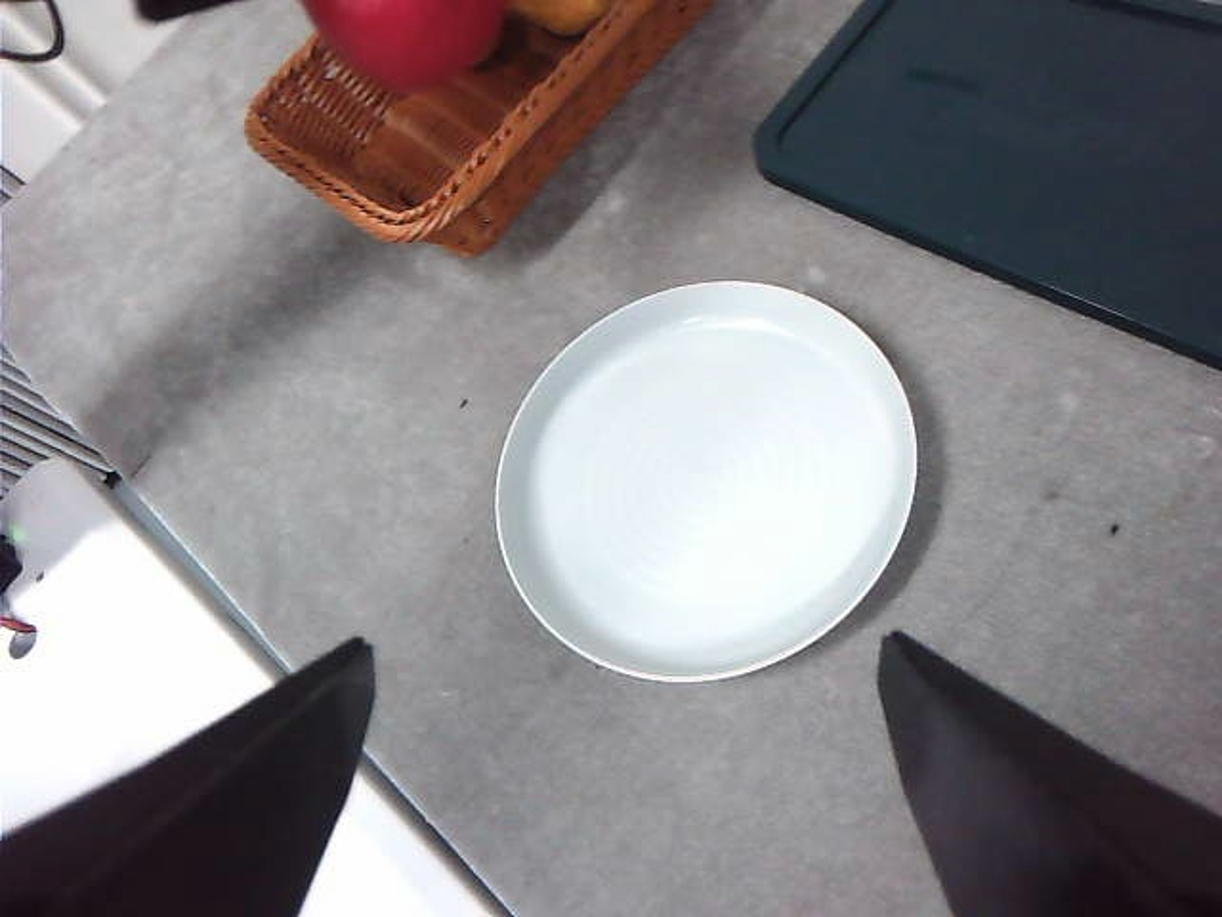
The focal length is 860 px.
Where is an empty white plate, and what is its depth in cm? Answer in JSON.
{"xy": [707, 480], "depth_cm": 38.3}
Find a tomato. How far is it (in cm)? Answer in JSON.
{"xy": [407, 33], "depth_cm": 32.1}
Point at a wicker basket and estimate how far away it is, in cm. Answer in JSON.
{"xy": [459, 132], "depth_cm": 52.5}
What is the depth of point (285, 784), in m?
0.10
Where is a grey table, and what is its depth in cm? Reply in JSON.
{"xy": [289, 363], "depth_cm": 50.8}
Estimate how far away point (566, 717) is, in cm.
36.4
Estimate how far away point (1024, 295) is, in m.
0.37
